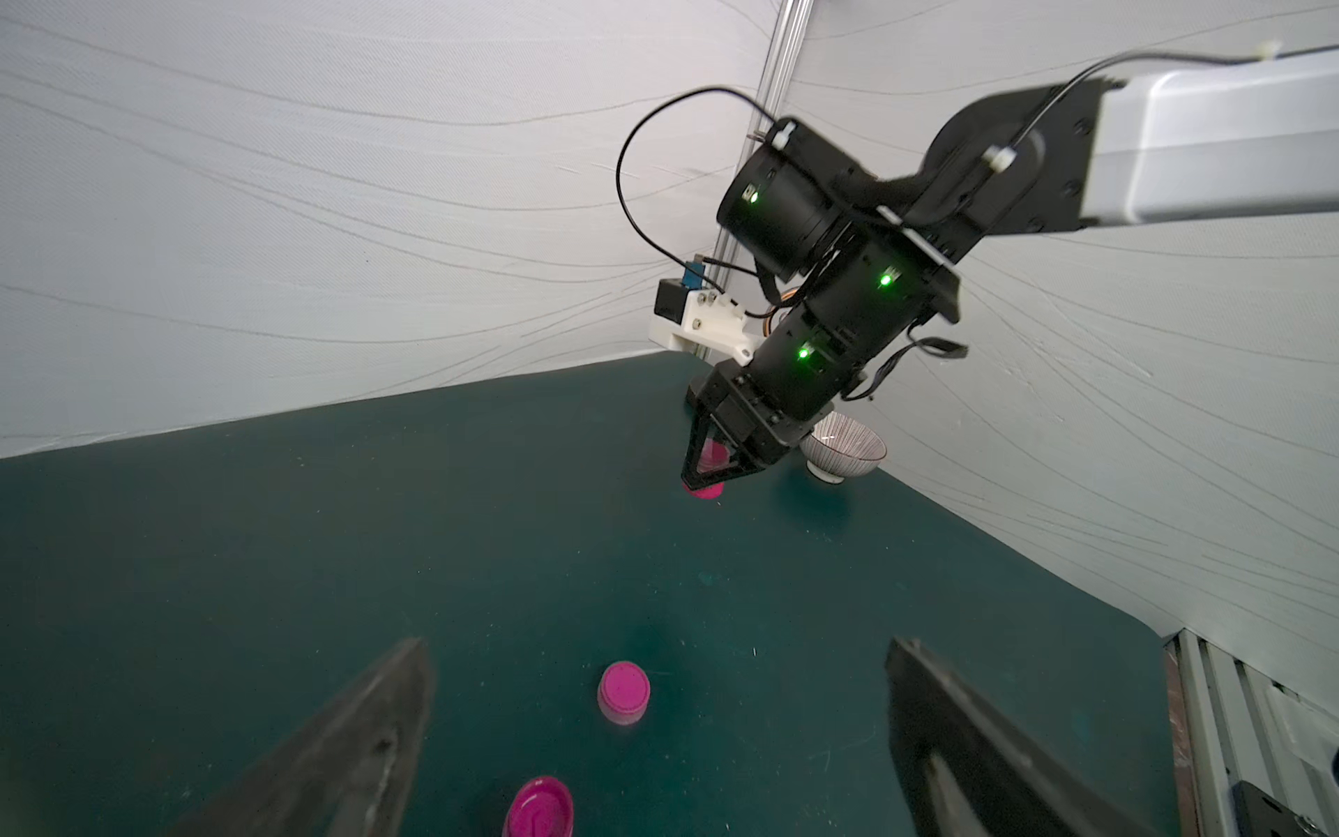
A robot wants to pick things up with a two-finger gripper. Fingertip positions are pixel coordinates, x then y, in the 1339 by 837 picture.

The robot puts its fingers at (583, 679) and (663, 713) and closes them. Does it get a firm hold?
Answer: Yes

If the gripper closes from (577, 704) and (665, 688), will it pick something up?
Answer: Yes

